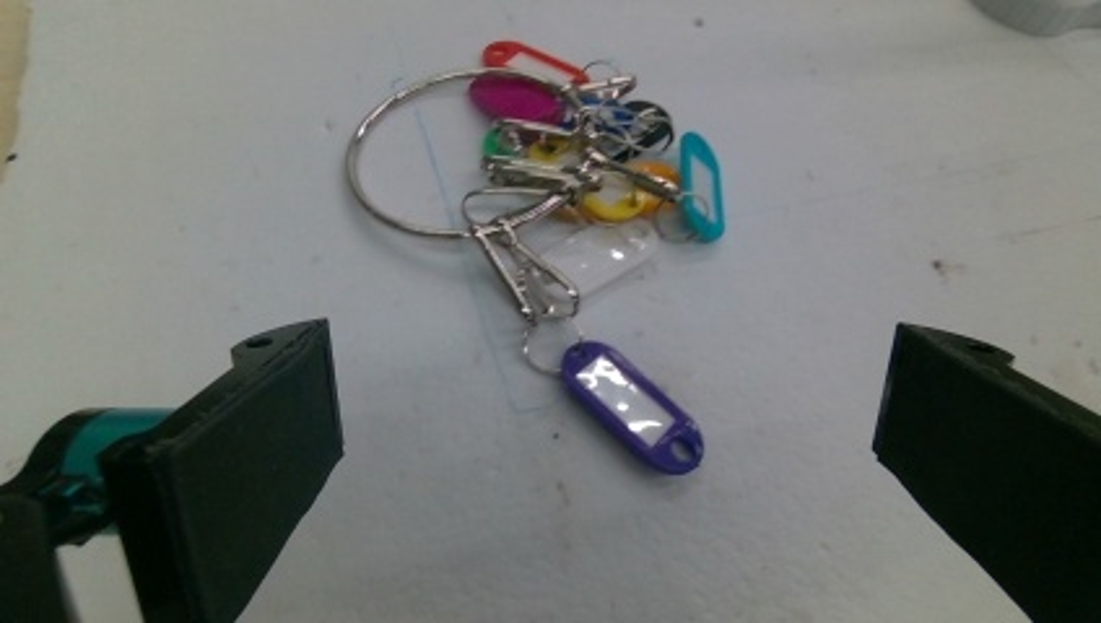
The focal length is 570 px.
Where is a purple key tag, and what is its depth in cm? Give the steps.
Pixel: (632, 406)
Edge pixels: (567, 349), (695, 466)
Size in pixels = sqrt((695 - 567)**2 + (466 - 349)**2) = 173 px
Actual size ~ 4.9 cm
Distance from the camera = focal length * actual size / size in pixels = 570 * 4.9 / 173 = 16.1 cm
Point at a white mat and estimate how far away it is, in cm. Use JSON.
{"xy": [196, 195], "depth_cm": 18.5}
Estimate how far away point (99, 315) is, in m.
0.160
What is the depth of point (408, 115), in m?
0.216
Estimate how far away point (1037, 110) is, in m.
0.274
